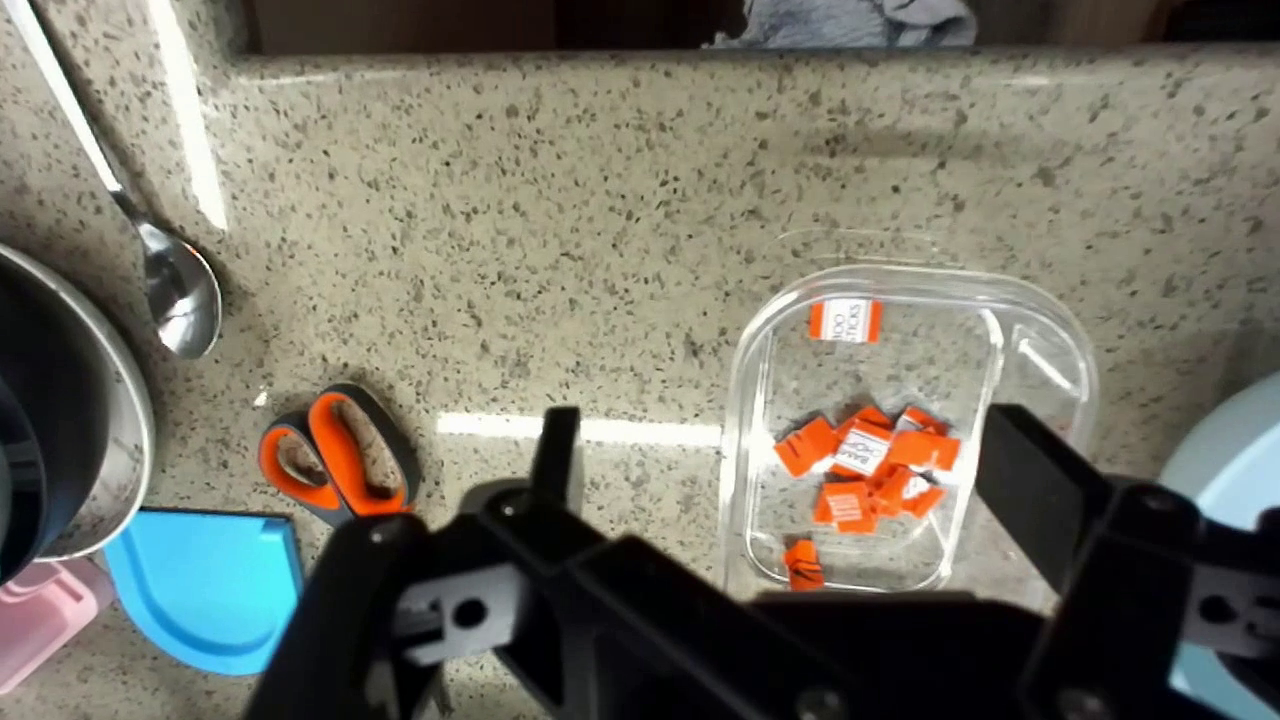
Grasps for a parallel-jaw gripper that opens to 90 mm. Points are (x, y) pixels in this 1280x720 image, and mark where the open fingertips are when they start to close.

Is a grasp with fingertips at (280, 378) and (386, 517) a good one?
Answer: Yes

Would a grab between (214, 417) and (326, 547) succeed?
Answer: No

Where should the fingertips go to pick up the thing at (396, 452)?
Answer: [[272, 393], [406, 517]]

